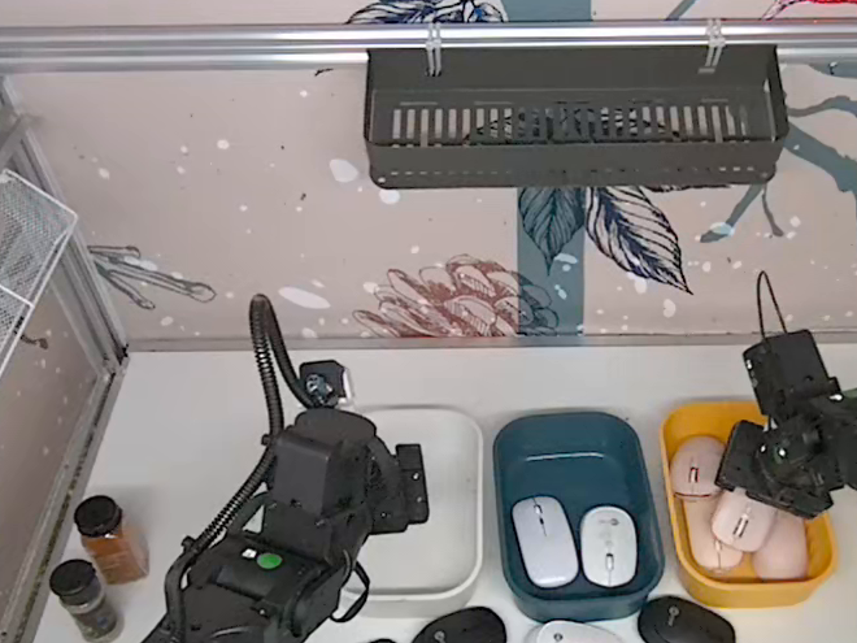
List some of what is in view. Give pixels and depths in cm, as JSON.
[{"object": "brown spice jar", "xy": [112, 550], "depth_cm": 96.4}, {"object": "black hanging wire basket", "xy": [682, 127], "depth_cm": 107.2}, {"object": "white storage box", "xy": [431, 561], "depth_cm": 100.3}, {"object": "dark spice jar", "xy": [77, 586], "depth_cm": 89.2}, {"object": "teal storage box", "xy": [578, 491], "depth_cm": 106.1}, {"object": "black mouse top", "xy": [453, 639], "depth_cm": 93.9}]
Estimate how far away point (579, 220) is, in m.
1.147
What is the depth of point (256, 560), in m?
0.609
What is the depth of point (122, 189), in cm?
110.1
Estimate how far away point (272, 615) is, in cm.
57.4
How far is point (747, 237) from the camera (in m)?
1.163
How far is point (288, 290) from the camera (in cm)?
122.6
